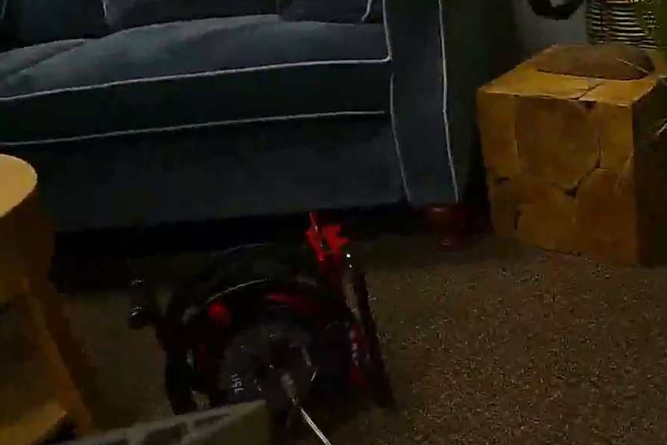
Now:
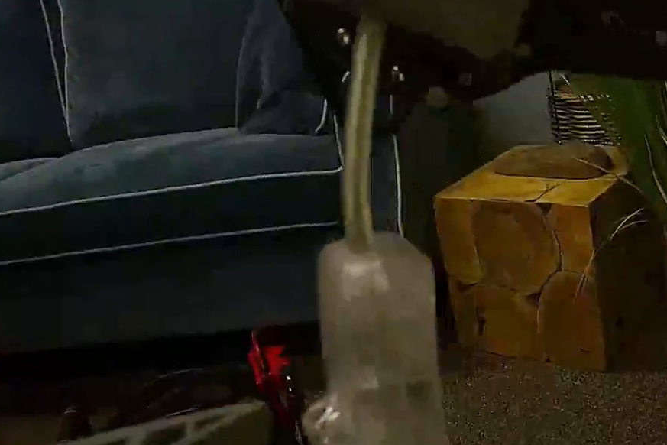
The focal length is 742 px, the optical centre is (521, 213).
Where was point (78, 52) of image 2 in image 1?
out of view
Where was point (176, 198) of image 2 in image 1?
[226, 81]
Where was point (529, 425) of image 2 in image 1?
[563, 312]
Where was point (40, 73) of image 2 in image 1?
out of view
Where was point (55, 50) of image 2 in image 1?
out of view
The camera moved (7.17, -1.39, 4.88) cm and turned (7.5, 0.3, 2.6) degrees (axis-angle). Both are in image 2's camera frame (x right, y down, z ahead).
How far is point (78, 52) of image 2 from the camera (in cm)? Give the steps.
Same point in image 1: out of view, so can't triangulate
Depth by eye ≈ 189.4 cm
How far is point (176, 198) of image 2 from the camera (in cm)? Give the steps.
Same point in image 1: (226, 81)
Lens distortion: too large to triangulate
Depth by eye ≈ 143.7 cm
